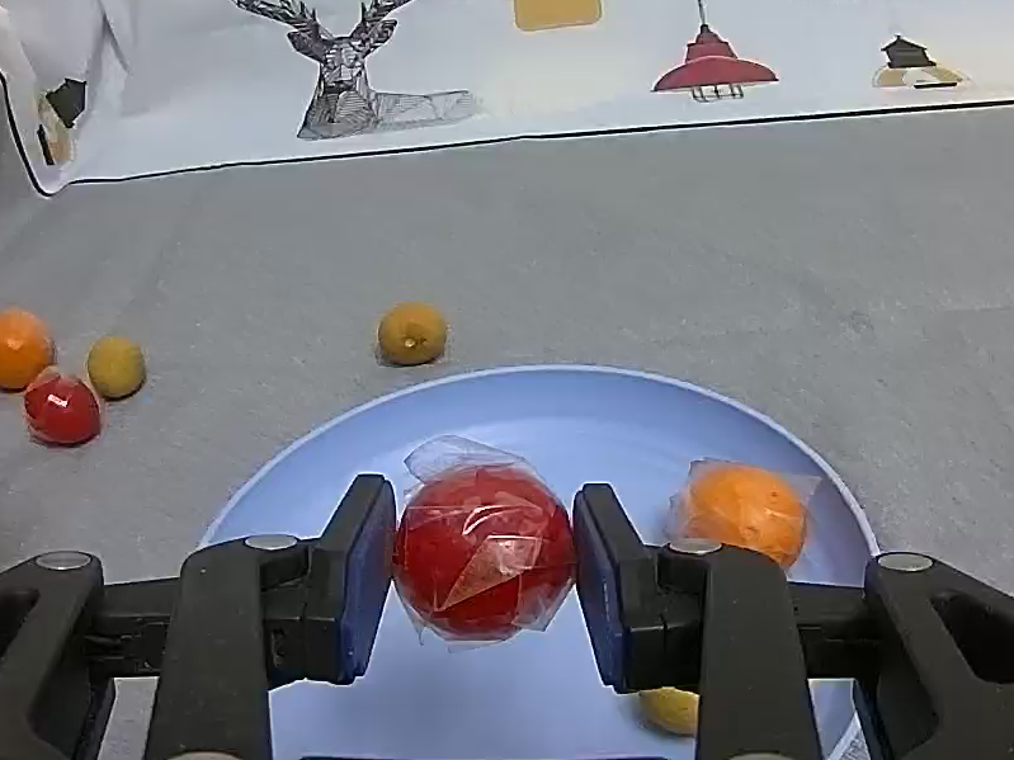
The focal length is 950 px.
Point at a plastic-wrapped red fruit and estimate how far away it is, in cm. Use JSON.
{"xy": [484, 542], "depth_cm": 13.1}
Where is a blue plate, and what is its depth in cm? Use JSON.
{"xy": [527, 697], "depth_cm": 24.4}
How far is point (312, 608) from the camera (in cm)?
9.7
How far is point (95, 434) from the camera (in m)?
0.37
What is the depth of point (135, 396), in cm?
39.6
